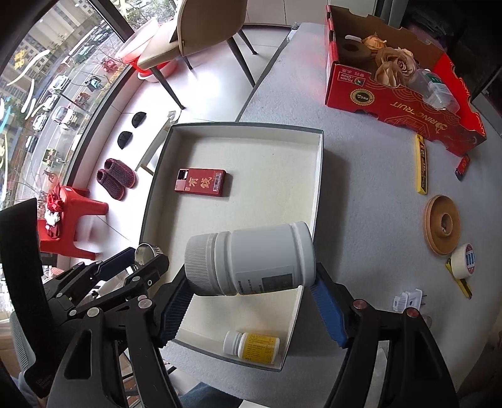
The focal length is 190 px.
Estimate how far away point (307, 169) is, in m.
0.228
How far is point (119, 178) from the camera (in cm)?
85.4
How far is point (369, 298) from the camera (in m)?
0.196
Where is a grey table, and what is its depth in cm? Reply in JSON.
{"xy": [361, 188], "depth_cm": 21.9}
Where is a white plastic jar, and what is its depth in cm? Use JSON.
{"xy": [251, 258], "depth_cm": 9.5}
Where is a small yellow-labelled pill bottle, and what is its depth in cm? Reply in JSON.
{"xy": [252, 343], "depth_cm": 18.3}
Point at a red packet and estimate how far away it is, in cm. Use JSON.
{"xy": [201, 182], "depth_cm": 23.7}
